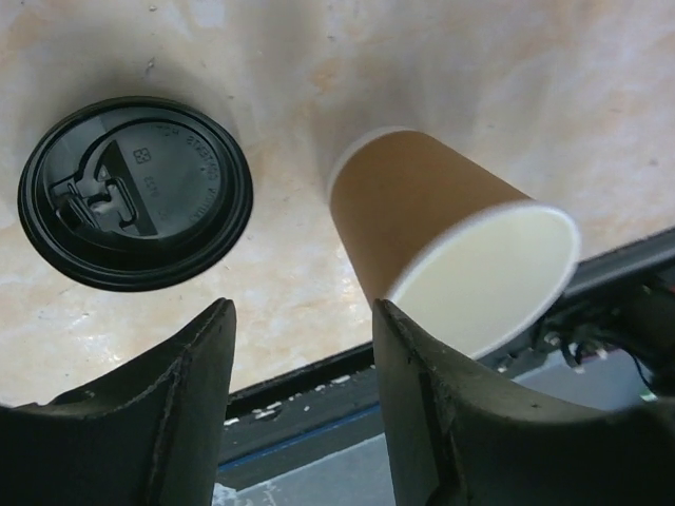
**Would the black lid make it through a 200mm-wide passage? Write 1 for yes and 0 for no.**
1

**Please identify which of the paper cup and the black lid is nearest the camera.**
the paper cup

